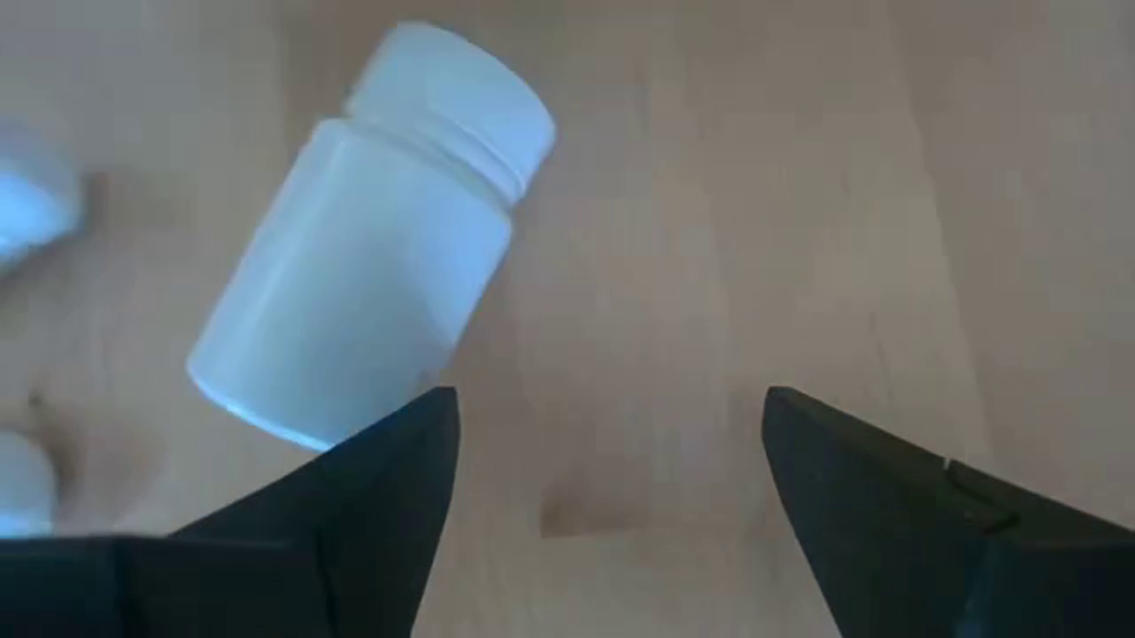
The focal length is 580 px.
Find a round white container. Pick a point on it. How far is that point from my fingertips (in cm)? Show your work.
Where the fingertips would meet: pixel (621, 416), depth ≈ 10.9 cm
Round white container: pixel (380, 241), depth ≈ 9.1 cm
Ahead = object depth − fingertip depth = 9.1 − 10.9 = -1.8 cm
Right of the fingertips ≈ -4.0 cm
Down from the fingertips ≈ -3.1 cm
Straight-line distance = √(ahead² + right² + down²) = √((-1.8)² + (-4.0)² + (-3.1)²) = 5.4 cm
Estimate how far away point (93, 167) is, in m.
0.134
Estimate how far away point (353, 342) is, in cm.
8.9
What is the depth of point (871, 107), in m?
0.122
